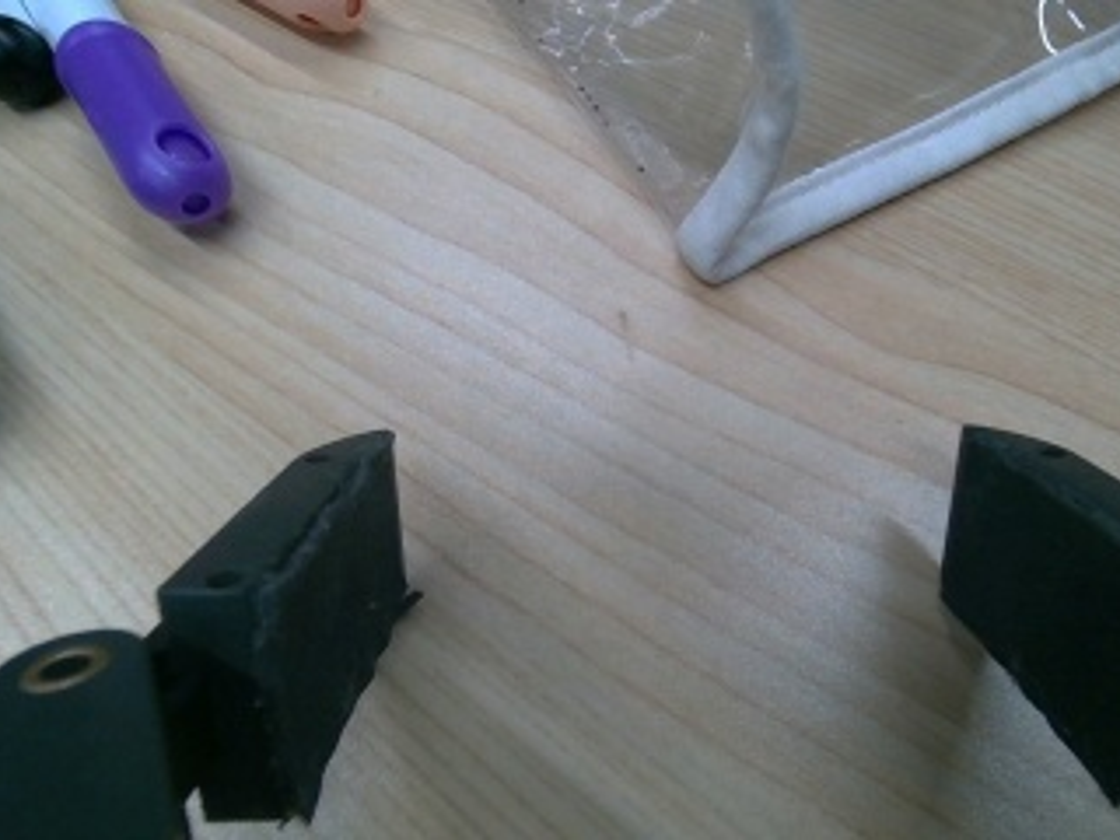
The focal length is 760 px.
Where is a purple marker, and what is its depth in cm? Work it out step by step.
Pixel: (166, 159)
Opposite edges: (93, 127), (166, 80)
Apparent size = √((166 − 93)² + (127 − 80)²) = 87 px
Actual size ≈ 1.5 cm
Depth = focal length × actual size ÷ apparent size = 760 × 1.5 ÷ 87 = 13.1 cm
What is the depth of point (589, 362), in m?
0.122
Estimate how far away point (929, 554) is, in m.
0.106
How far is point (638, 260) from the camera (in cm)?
13.2
